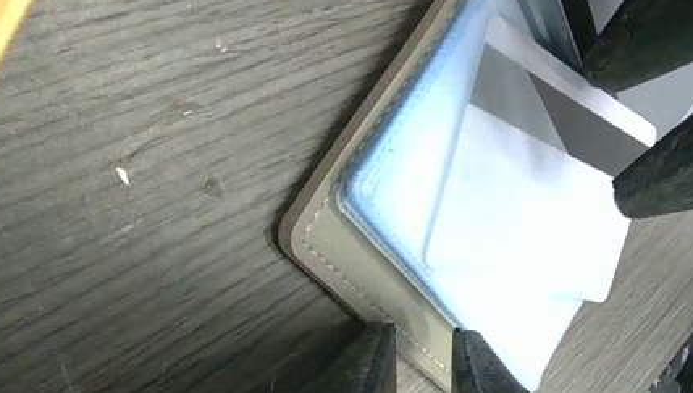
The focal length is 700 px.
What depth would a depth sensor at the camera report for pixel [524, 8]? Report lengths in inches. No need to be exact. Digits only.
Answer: 6
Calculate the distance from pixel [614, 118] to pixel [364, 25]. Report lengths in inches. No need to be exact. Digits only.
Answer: 3
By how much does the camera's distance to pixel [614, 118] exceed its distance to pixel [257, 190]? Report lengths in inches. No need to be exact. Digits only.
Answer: 2
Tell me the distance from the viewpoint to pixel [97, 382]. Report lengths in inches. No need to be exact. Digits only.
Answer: 4
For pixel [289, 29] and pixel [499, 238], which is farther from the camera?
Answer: pixel [499, 238]
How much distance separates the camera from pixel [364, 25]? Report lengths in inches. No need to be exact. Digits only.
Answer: 5
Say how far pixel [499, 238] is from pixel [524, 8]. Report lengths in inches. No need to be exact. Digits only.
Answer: 2
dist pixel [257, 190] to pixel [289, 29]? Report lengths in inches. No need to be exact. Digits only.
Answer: 1
